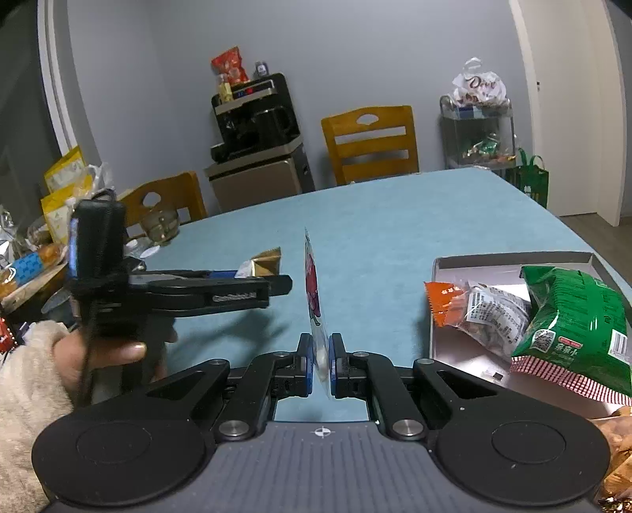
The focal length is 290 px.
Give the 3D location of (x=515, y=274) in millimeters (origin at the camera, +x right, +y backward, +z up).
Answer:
(198, -258, -4)

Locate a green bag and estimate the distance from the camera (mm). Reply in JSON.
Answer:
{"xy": [572, 323], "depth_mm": 125}

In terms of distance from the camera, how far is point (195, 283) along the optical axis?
7.09 inches

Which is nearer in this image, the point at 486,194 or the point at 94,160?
the point at 486,194

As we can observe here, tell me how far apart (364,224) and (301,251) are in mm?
114

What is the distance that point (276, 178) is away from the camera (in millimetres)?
1195

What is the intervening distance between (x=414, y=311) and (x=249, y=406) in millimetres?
243

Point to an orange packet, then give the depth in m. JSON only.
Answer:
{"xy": [442, 300], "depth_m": 0.225}

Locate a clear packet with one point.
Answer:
(493, 315)

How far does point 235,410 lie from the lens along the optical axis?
6.2 cm

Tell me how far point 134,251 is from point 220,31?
1305 millimetres

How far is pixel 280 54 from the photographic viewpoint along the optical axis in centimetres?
118.6

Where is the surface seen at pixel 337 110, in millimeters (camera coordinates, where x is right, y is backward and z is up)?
(68, -1334, 816)

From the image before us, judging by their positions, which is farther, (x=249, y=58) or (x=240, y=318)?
(x=249, y=58)

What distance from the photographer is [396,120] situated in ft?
3.897

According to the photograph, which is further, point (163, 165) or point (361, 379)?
point (163, 165)

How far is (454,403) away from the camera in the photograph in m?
0.062

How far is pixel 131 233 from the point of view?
927 mm

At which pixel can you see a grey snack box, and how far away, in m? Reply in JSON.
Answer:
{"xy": [509, 261], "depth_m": 0.260}

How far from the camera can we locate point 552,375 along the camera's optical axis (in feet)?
0.442

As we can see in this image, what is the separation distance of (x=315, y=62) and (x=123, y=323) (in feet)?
4.911
